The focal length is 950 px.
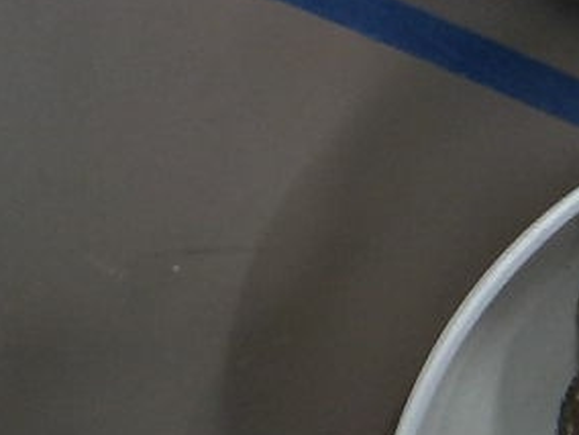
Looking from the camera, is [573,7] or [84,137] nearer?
[84,137]

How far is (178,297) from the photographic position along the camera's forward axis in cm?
20.9

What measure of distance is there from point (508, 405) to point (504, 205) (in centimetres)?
4.6

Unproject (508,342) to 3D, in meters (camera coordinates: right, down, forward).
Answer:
(0.049, 0.028, 0.223)

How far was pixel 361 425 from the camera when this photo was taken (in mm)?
226

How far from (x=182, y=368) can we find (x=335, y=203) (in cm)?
5.0

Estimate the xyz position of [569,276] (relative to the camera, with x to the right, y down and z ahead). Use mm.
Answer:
(63, 13, 223)

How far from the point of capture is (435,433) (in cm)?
21.3

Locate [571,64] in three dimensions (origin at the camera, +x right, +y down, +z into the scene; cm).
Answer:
(6.4, -3.5, 22.1)

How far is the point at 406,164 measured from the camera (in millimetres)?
216

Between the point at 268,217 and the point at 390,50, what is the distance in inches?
1.80

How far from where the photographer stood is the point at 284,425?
0.727 feet

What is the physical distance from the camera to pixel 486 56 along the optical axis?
0.215 metres

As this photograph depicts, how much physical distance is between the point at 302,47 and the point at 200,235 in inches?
1.84

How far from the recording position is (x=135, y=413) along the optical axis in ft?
0.697

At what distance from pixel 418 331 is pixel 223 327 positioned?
0.151 feet

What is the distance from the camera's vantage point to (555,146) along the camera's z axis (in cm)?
22.4

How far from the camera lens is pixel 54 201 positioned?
19.8 cm
